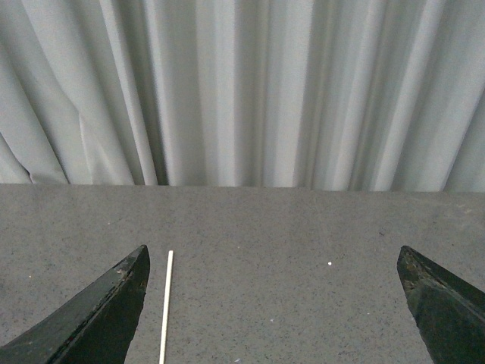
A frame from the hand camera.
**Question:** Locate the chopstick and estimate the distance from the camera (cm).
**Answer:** (x=165, y=304), 40.9 cm

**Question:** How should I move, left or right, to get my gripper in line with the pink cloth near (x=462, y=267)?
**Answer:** Pink cloth not visible

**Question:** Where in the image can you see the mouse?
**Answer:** No mouse visible

